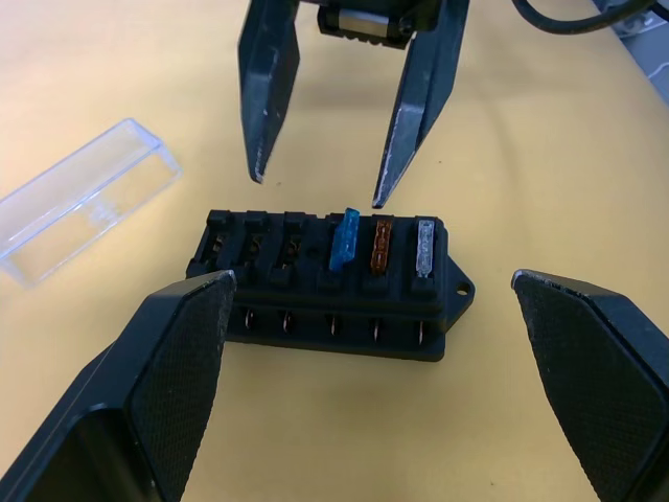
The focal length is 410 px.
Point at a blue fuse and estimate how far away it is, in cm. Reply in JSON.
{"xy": [345, 238], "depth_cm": 13.2}
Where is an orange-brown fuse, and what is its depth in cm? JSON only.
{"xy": [383, 243], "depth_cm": 13.0}
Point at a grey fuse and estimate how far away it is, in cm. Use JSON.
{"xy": [424, 247], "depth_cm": 12.7}
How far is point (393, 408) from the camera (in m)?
0.131
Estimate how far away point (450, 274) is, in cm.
14.5
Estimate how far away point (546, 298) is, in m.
0.087
